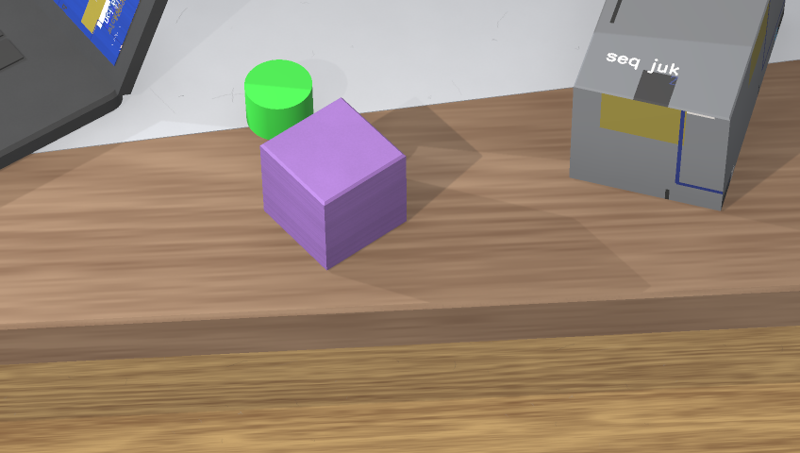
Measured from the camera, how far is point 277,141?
146.4 centimetres

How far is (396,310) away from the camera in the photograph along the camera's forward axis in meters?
1.463

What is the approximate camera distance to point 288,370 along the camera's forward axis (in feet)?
7.542

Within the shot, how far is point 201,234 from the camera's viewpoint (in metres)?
1.490

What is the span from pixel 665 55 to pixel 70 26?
294 millimetres

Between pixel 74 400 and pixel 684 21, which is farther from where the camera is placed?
pixel 74 400

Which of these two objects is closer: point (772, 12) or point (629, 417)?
point (772, 12)

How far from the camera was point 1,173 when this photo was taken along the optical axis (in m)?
1.516

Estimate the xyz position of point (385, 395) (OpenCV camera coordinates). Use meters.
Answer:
(-0.010, 0.121, 2.283)

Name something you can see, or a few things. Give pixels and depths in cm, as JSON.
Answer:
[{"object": "cap", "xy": [277, 97], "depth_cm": 151.5}]

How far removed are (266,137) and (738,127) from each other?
0.735ft

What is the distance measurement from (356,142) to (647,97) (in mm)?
134

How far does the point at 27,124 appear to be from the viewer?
4.986 ft

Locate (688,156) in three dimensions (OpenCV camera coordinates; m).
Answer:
(0.133, -0.032, 1.474)

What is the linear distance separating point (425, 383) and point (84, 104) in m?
0.799

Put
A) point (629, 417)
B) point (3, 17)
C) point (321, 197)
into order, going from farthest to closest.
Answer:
point (629, 417)
point (3, 17)
point (321, 197)

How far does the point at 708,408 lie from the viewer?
227.3 centimetres

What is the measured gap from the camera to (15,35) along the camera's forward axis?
5.111 feet
